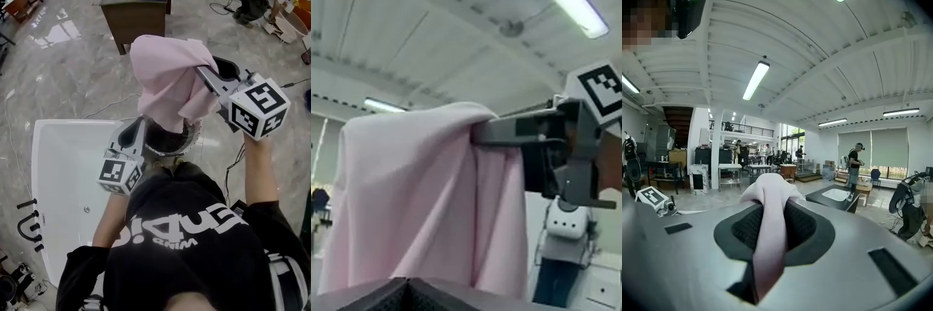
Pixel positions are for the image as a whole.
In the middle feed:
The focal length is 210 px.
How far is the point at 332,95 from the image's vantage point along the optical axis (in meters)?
4.075

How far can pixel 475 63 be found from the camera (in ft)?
9.417

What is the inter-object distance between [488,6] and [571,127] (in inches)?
86.73

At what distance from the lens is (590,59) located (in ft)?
8.164

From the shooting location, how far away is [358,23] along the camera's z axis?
210.8cm

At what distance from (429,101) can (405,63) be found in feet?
3.378

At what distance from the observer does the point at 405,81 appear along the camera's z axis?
136.95 inches

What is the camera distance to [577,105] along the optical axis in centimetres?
23.6

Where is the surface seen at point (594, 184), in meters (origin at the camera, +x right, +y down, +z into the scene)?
(0.148, 0.030, 0.240)

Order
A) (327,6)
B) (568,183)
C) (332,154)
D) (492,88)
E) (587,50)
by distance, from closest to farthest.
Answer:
1. (568,183)
2. (327,6)
3. (587,50)
4. (492,88)
5. (332,154)

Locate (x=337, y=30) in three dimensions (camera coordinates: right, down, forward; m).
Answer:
(-1.523, -1.650, 2.171)

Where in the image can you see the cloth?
[424, 211]

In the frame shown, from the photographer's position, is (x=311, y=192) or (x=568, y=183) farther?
(x=311, y=192)

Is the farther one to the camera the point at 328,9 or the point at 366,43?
the point at 366,43

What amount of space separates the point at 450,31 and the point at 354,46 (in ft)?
4.446

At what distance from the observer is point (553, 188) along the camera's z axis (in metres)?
0.273

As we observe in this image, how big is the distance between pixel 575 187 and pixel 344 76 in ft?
11.733

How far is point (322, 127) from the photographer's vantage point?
165.68 inches
